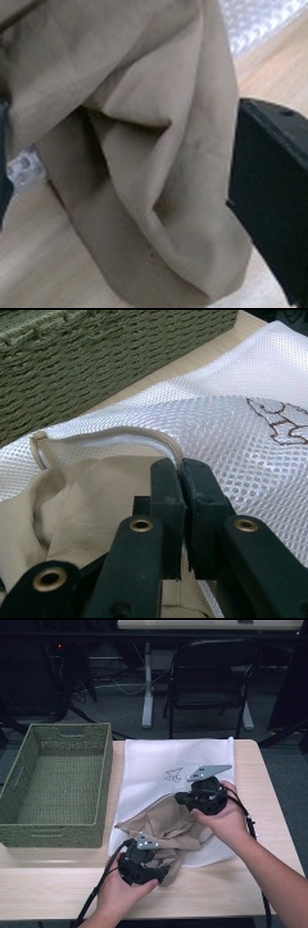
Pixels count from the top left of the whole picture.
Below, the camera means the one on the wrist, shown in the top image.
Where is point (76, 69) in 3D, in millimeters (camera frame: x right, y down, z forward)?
(-15, -16, 93)

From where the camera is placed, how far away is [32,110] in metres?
0.095

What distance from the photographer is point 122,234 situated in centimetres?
13.5

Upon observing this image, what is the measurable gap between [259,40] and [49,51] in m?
0.093

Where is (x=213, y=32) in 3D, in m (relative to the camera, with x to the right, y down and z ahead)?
(0.014, -0.030, 0.125)

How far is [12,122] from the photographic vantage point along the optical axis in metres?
0.096

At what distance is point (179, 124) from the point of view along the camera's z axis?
0.351 feet

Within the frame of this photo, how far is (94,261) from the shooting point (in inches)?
5.35

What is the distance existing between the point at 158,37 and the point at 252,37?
75 mm

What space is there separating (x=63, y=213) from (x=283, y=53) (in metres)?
0.096

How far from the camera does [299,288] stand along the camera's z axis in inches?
3.16

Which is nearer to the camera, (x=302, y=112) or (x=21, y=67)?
(x=21, y=67)

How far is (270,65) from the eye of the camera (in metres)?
0.173

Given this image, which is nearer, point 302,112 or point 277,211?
point 277,211

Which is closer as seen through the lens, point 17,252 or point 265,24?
point 17,252

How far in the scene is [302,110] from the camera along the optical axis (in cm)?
17.3

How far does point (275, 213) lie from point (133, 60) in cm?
3.9
